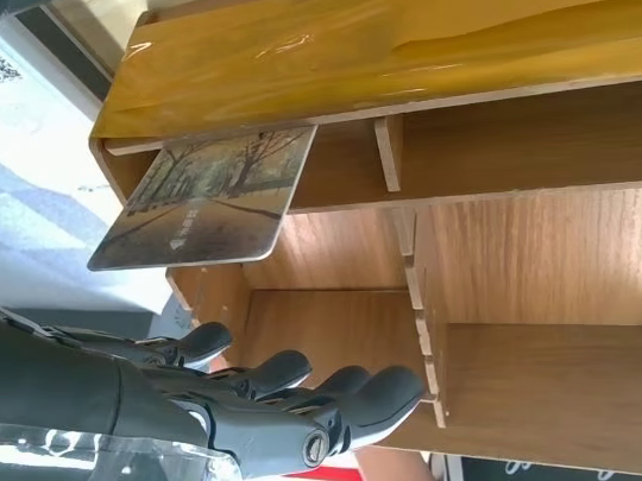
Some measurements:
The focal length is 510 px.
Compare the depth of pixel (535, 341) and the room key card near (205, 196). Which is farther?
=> pixel (535, 341)
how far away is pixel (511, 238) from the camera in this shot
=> 8.6 inches
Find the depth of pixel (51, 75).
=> 8.0 inches
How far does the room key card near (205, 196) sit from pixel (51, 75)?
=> 4.6 inches
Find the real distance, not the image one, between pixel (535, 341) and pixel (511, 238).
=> 2.3 inches
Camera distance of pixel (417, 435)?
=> 9.4 inches
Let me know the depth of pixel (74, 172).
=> 10.5 inches
